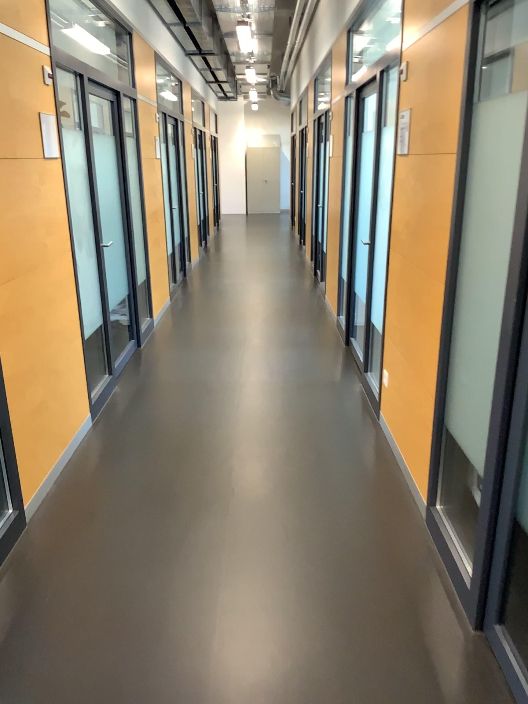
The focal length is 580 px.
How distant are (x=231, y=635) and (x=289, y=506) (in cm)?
82

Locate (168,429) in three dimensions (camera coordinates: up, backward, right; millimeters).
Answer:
(-515, -3555, -578)

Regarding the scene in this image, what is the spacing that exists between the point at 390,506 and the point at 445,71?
1.90 m

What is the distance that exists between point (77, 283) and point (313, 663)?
7.56ft

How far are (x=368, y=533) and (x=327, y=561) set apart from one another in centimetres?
27

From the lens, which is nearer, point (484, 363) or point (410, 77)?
point (484, 363)

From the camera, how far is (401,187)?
121 inches

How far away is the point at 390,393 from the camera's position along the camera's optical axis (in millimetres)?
3303

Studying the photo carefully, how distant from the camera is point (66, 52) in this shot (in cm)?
310

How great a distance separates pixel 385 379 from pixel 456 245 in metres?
1.26

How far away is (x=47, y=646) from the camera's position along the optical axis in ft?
6.45

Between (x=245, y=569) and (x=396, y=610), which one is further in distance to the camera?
(x=245, y=569)

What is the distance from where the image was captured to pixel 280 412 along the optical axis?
3.78m

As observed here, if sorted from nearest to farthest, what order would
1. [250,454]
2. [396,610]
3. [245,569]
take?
[396,610] < [245,569] < [250,454]

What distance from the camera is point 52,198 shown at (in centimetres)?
284

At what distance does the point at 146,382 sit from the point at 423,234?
2395 mm

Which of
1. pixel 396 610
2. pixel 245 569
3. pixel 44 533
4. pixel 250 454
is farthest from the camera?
pixel 250 454

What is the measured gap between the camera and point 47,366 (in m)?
2.84

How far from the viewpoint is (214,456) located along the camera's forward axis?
3.22 metres

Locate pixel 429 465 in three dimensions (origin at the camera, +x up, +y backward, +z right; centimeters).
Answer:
(-54, -263, 75)

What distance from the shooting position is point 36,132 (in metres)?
2.55

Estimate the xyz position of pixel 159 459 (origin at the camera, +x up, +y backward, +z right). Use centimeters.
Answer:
(-63, -319, -56)

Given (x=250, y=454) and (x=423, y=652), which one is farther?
(x=250, y=454)
